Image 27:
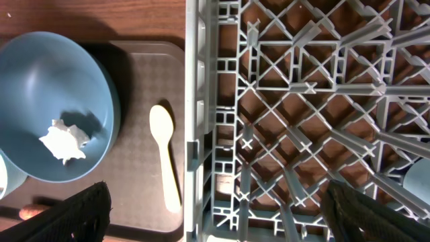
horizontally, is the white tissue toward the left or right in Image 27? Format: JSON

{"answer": "left"}

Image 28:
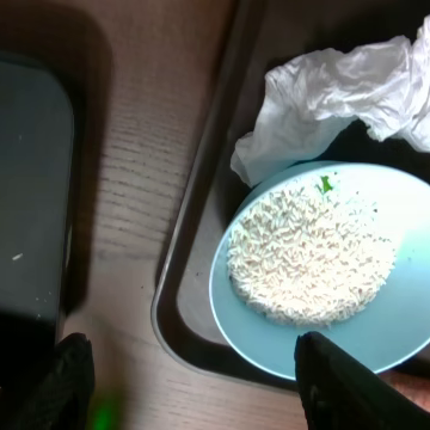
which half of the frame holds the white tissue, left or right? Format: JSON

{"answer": "right"}

